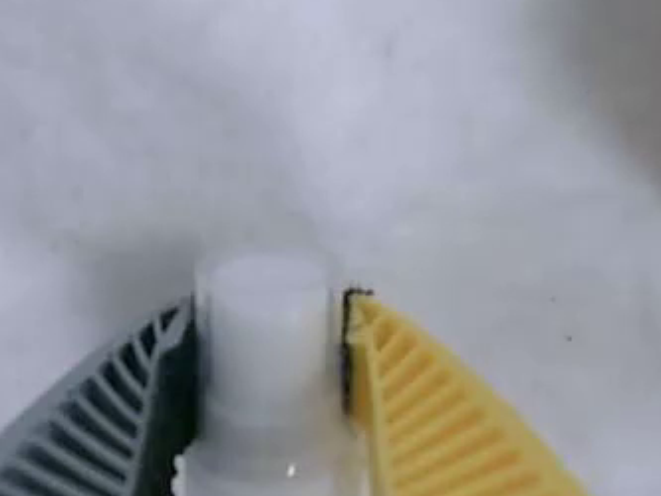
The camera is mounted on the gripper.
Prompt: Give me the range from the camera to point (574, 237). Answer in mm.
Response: ~138 mm

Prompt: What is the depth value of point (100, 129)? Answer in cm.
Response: ~13.2 cm

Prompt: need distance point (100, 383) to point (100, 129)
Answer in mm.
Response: ~42 mm

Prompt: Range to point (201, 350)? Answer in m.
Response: ~0.119 m

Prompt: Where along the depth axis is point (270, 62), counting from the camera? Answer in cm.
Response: ~13.0 cm

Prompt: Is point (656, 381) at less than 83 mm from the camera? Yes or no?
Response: no

